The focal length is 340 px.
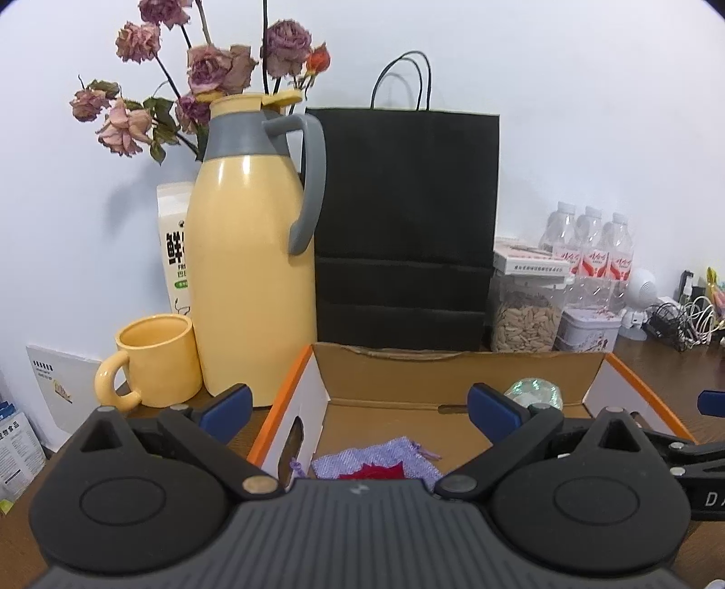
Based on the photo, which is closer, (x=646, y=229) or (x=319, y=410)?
(x=319, y=410)

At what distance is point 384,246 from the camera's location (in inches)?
16.93

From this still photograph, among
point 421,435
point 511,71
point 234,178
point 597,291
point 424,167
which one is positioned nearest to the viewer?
point 234,178

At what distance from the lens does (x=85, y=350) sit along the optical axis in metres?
0.655

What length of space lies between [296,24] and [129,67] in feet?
1.493

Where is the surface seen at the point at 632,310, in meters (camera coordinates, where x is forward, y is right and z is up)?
(0.500, 0.526, -0.014)

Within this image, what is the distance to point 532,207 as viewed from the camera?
503 mm

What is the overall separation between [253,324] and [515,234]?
17.36 inches

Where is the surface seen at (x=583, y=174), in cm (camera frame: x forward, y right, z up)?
(47.2, 39.5, 22.7)

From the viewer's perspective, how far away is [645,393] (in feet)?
0.737

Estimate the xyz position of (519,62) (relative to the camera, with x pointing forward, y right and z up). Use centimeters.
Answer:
(41.7, 26.9, 40.6)

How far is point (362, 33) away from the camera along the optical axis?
0.421 m

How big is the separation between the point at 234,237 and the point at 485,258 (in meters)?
0.304

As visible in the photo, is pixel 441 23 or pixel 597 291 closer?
pixel 441 23

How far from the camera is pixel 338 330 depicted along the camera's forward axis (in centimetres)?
46.7

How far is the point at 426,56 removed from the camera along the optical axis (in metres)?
0.430

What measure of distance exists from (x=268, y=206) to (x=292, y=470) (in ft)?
0.720

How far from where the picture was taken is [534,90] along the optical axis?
1.418ft

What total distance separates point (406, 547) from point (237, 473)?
0.128ft

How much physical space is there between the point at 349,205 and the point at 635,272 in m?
0.544

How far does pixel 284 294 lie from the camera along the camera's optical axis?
1.026ft

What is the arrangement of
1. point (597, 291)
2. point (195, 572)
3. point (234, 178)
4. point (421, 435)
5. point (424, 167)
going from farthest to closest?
point (597, 291)
point (424, 167)
point (421, 435)
point (234, 178)
point (195, 572)

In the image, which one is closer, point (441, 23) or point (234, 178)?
point (234, 178)
